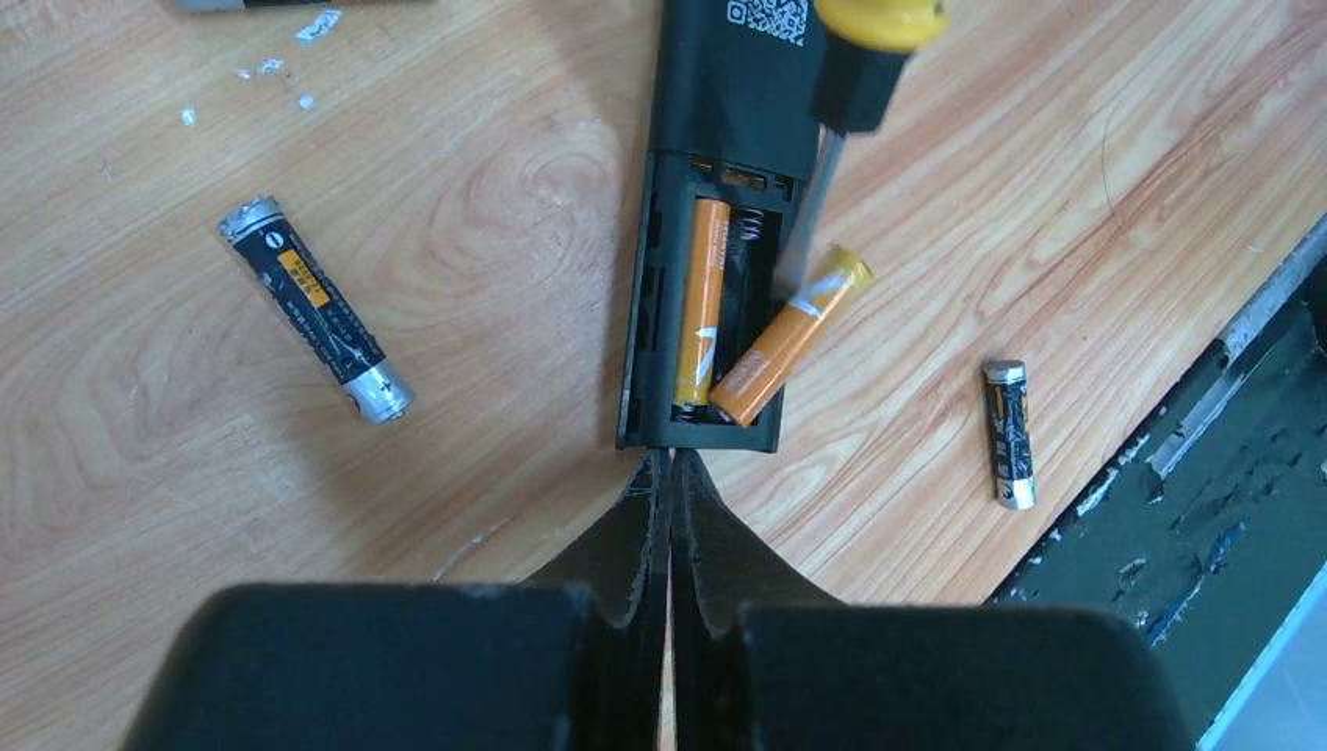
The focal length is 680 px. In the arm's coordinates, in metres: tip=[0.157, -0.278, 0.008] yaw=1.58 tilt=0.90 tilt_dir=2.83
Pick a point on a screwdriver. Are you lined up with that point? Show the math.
Screwdriver: at (845, 94)
Spot straight below the gripper: (662, 457)
Error right in the picture: about 0.007 m
Error up in the picture: about 0.063 m
Picture right, in the arm's axes = (cos(yaw), sin(yaw)) = (cos(1.58), sin(1.58)) = (-0.009, 1.000)
Picture up, in the arm's axes = (-sin(yaw), cos(yaw)) = (-1.000, -0.009)
Move = error right * picture right + error up * picture up = 0.007 * (-0.009, 1.000) + 0.063 * (-1.000, -0.009) = (-0.063, 0.006) m
Goal = tip + move = (0.157, -0.278) + (-0.063, 0.006) = (0.094, -0.272) m
Distance to move = sqrt((-0.063)^2 + 0.006^2) = 0.063 m
Lined up (within 0.02 m)? 0.063 >= 0.02, so no
